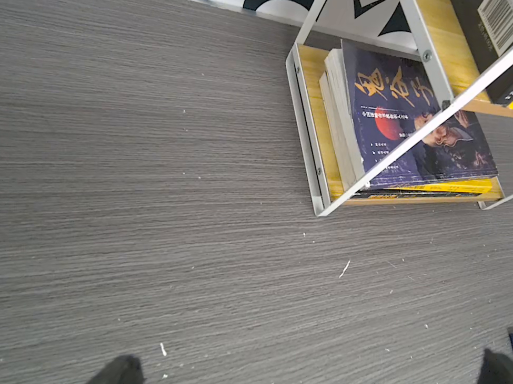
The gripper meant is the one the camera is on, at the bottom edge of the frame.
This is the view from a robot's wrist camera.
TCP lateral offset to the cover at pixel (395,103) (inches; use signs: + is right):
+4.0
